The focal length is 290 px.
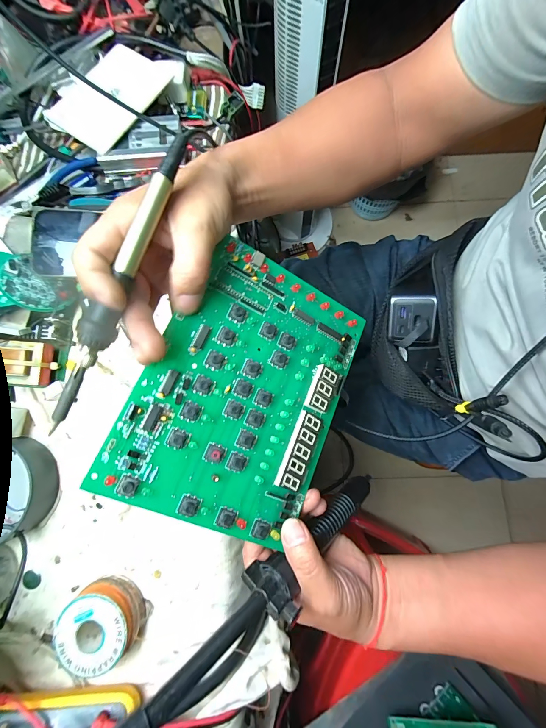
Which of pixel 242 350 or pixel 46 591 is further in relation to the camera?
pixel 46 591

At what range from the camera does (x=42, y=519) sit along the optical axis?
0.322 m

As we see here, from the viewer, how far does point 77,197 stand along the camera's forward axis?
1.209ft

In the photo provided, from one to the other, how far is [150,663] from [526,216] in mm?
519

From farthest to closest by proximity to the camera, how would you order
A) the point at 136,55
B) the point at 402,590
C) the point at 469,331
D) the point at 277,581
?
1. the point at 136,55
2. the point at 469,331
3. the point at 402,590
4. the point at 277,581

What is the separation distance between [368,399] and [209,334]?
0.957 ft

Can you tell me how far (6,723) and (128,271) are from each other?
1.310ft

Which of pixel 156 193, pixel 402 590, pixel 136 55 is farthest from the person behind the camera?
pixel 136 55

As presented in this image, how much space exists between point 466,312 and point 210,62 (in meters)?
0.465

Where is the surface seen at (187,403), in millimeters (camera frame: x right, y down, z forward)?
(-65, 30, 221)

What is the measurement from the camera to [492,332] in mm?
272

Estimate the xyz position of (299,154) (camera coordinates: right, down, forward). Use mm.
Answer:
(23, -182, 256)

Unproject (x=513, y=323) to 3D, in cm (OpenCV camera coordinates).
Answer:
(20.6, -3.5, 25.2)

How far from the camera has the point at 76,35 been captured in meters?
0.363

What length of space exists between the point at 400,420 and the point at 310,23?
688 mm

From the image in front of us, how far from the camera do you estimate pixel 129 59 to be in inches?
14.89

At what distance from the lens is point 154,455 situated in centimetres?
21.0

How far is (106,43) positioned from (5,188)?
0.222m

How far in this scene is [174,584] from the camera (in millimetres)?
302

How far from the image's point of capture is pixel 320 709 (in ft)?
1.510

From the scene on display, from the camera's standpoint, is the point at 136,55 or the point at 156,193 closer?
the point at 156,193

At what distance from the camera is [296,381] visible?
0.844 feet

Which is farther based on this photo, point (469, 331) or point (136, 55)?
point (136, 55)
